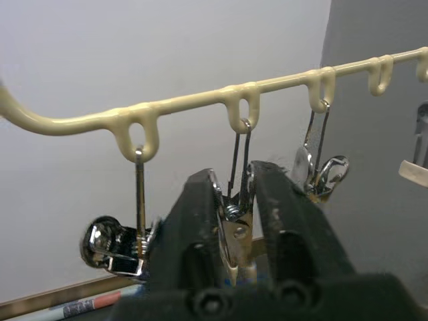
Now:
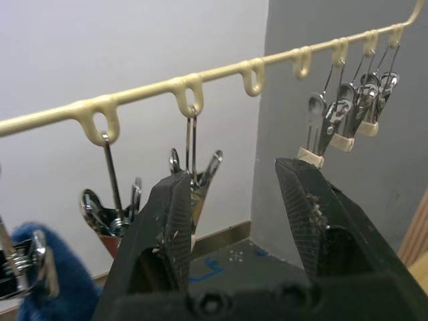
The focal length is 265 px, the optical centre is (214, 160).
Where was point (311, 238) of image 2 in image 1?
on the gripper
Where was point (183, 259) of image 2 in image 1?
on the gripper
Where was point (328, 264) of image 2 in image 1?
on the gripper
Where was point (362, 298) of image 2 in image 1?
on the gripper
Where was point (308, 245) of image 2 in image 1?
on the gripper
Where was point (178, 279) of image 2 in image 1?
on the gripper
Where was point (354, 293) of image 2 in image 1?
on the gripper
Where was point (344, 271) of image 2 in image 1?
on the gripper
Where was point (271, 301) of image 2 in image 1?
on the gripper
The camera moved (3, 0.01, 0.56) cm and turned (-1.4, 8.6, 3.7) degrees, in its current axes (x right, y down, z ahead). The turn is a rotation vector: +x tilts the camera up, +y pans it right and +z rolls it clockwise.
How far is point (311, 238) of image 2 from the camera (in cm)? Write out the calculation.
Same point in image 1: it moves with the camera, so can't triangulate
Estimated depth ≈ 7.0 cm
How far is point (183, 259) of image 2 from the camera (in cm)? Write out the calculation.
Same point in image 1: it moves with the camera, so can't triangulate
Estimated depth ≈ 7.7 cm
